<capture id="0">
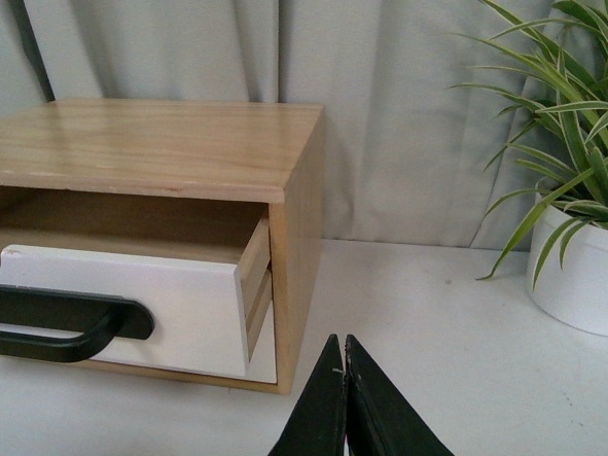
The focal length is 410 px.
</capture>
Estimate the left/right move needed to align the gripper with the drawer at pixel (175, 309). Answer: 7.8 cm left
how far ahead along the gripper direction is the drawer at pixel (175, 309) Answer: around 10.9 cm
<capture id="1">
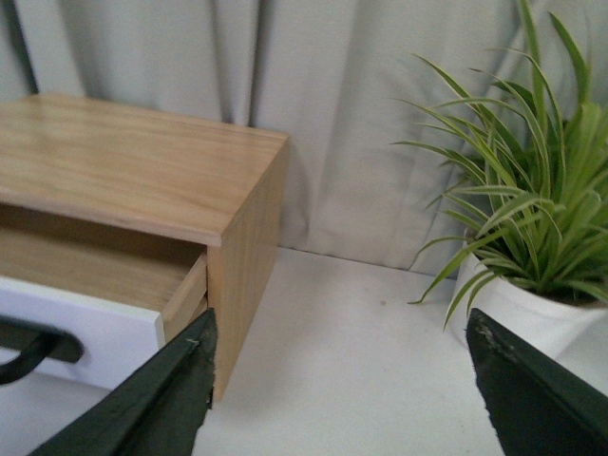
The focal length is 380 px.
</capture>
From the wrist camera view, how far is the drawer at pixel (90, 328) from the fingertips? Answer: around 19.5 cm
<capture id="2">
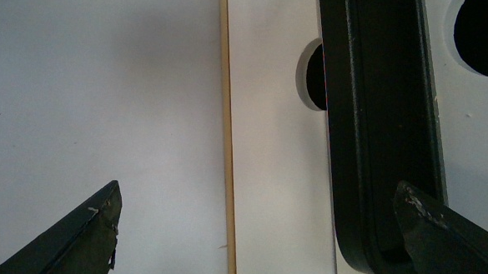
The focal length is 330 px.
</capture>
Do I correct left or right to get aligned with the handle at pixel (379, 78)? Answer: right
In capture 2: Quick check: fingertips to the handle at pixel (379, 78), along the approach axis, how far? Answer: around 3.6 cm
